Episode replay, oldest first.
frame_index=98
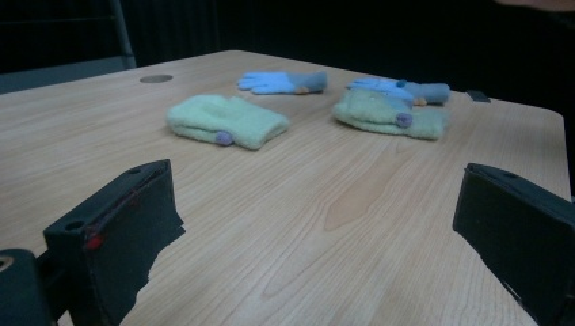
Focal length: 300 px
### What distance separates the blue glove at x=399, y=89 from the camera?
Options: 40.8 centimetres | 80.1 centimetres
40.8 centimetres

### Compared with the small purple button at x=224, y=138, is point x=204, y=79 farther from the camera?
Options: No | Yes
Yes

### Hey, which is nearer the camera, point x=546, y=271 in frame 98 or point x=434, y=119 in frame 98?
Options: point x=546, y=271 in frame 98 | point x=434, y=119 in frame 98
point x=546, y=271 in frame 98

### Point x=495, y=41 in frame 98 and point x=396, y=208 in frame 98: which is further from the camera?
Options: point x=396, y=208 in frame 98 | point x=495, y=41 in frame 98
point x=495, y=41 in frame 98

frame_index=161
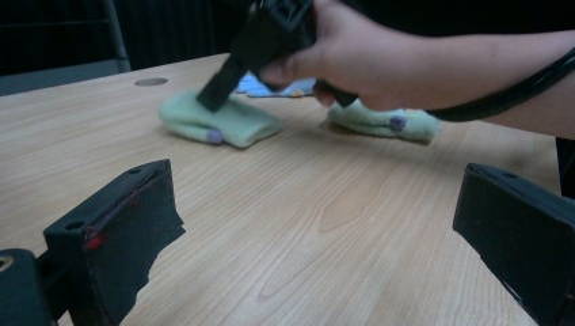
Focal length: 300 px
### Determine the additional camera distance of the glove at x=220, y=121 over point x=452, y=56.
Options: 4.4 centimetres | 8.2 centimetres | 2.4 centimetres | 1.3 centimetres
8.2 centimetres

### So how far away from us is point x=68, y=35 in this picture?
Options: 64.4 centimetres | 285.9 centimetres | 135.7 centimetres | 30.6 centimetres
135.7 centimetres

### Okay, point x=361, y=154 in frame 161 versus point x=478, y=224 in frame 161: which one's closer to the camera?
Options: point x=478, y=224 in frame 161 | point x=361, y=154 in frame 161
point x=478, y=224 in frame 161

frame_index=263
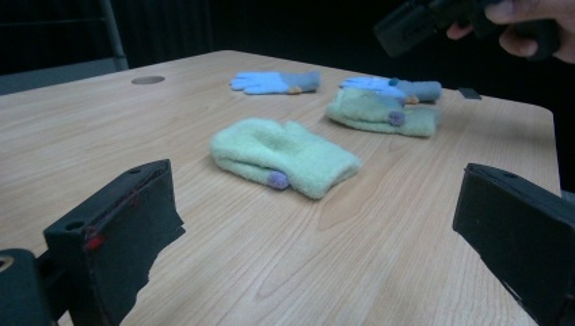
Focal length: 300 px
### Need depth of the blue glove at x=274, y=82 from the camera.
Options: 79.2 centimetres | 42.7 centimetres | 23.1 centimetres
42.7 centimetres

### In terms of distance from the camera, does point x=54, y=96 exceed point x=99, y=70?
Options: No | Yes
No

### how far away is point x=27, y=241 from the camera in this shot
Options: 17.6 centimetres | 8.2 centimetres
17.6 centimetres

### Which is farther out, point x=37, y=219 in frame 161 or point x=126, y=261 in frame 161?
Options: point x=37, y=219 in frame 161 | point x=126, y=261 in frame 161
point x=37, y=219 in frame 161

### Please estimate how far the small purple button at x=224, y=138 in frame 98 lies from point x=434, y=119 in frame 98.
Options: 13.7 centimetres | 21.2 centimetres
21.2 centimetres

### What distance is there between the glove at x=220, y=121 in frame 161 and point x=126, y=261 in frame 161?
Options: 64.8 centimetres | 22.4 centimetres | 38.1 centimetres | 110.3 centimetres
22.4 centimetres

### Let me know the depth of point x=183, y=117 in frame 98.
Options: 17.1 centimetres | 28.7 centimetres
28.7 centimetres

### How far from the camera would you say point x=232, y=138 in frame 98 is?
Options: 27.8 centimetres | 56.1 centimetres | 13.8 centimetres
27.8 centimetres

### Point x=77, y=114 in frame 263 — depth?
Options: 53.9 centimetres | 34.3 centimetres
34.3 centimetres

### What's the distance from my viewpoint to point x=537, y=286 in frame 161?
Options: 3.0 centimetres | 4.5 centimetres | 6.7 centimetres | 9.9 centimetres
6.7 centimetres

